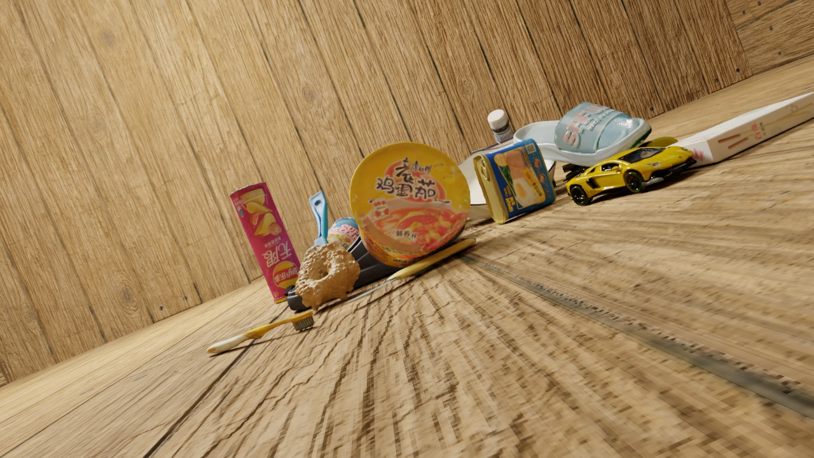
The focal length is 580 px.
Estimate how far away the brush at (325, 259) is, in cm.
77.0
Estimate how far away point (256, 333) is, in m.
0.622
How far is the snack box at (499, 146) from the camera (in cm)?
110.6
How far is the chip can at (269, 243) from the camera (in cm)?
104.9
